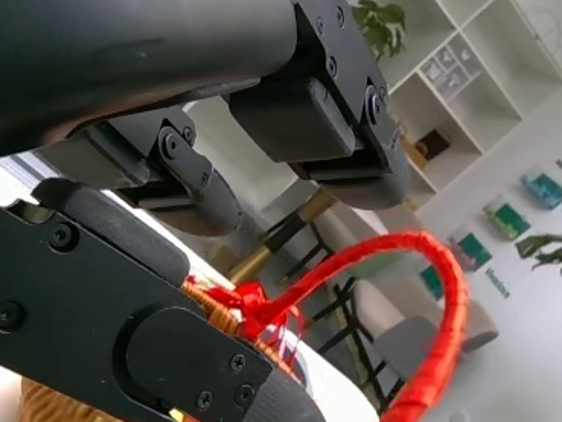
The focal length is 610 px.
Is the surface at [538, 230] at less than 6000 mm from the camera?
yes
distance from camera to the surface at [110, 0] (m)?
0.069 m
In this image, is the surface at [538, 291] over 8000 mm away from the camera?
no
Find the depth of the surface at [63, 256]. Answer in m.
0.097 m
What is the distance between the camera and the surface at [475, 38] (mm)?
3883 mm
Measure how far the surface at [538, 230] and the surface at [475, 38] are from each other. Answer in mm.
1345 mm
